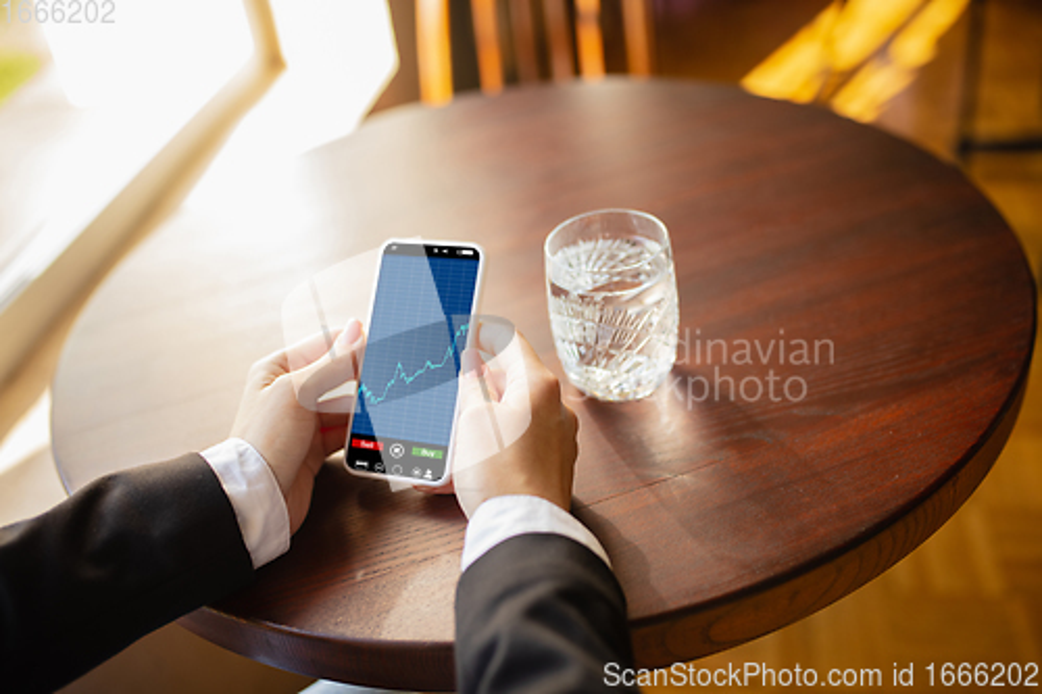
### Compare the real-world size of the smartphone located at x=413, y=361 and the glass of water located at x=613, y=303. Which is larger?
The smartphone

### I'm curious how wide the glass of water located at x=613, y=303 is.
73 mm

